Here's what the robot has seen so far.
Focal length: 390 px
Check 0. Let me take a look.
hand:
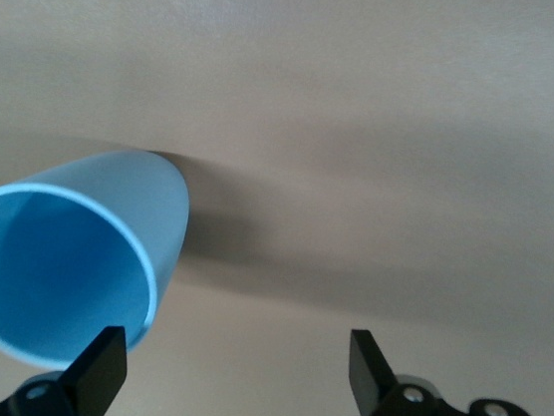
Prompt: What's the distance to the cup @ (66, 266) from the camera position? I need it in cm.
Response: 19.3

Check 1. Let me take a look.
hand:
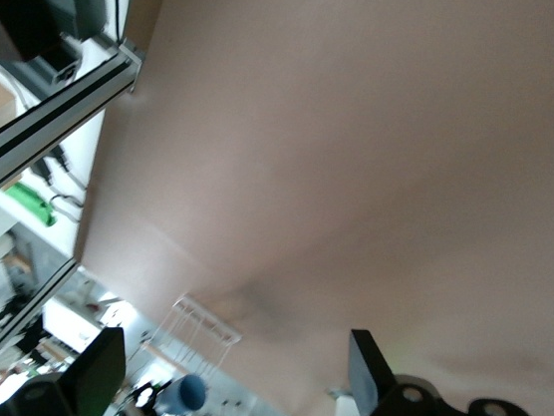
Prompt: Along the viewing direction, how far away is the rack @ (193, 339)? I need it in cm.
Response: 141.8

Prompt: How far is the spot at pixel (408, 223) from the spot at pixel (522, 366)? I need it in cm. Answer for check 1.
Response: 36.6

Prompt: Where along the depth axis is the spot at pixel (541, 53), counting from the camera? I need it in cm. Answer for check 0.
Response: 20.2

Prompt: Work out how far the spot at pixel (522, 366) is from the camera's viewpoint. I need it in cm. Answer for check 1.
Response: 68.5

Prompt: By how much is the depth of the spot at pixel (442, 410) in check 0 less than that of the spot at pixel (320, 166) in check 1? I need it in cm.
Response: 45.8

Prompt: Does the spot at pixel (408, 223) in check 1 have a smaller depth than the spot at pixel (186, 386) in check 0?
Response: no

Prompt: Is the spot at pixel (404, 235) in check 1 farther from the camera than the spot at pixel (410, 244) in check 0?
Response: yes

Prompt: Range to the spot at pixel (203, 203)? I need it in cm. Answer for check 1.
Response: 77.8

